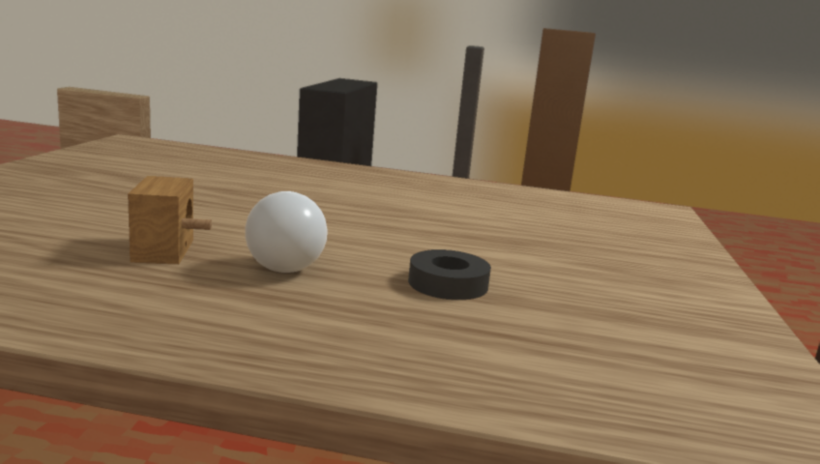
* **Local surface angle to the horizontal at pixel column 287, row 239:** 82 degrees
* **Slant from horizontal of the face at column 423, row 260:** 0 degrees
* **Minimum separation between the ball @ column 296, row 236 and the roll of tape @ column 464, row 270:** 0.07m
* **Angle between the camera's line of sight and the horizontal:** 17 degrees
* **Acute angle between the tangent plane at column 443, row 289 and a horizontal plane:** 90 degrees
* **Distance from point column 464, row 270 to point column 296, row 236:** 0.14m
